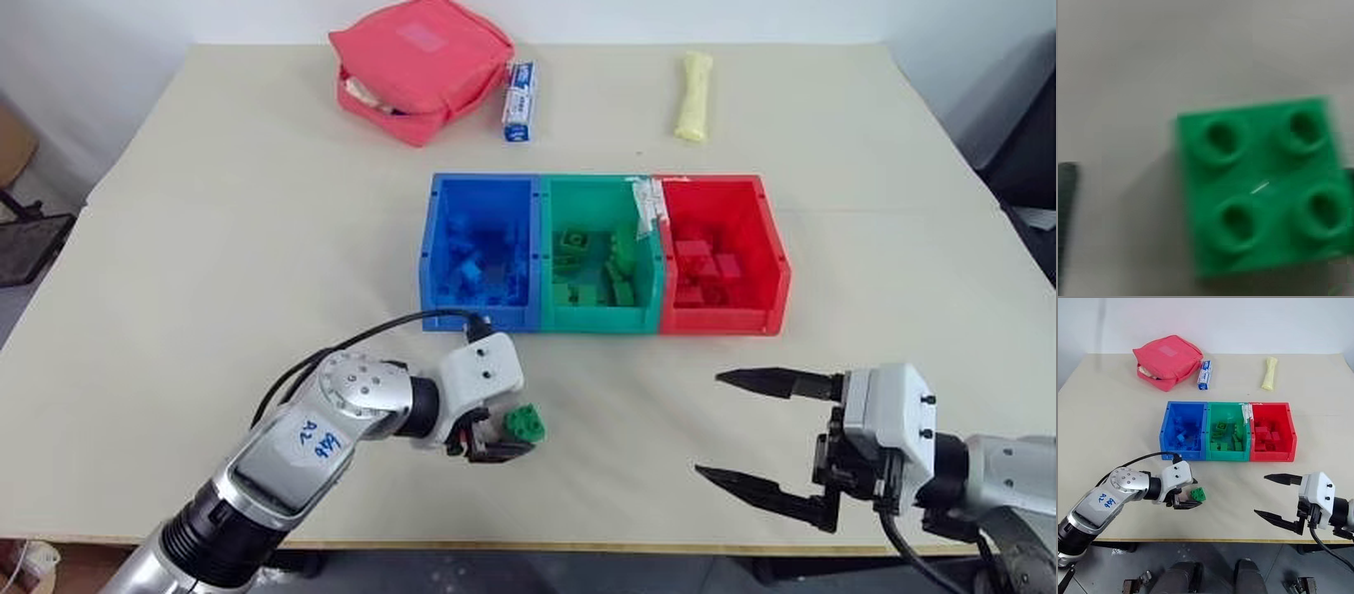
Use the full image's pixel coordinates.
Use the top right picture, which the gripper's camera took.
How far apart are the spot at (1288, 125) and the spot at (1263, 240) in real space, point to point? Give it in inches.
I'd say 1 in.
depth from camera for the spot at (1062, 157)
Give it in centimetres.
Somewhere near 11 cm.
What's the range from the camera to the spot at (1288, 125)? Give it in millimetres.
Depth: 95 mm.
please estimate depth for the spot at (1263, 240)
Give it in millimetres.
I'd estimate 91 mm.
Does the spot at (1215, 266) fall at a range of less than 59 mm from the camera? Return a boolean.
False
